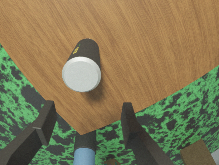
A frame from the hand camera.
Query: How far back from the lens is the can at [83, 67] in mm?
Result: 163 millimeters
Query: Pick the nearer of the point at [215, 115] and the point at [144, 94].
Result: the point at [144, 94]
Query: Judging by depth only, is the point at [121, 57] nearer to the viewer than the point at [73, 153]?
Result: yes
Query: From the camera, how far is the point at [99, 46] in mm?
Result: 284 millimeters
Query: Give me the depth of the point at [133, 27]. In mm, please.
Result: 270 millimeters
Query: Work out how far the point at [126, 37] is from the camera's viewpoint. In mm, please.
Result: 279 millimeters
